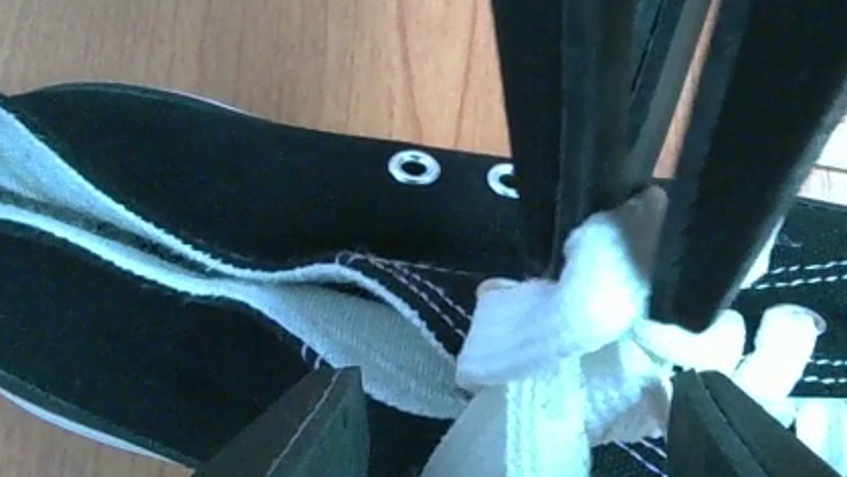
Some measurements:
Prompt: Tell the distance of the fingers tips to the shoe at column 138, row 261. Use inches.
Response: Approximately 2.5 inches.

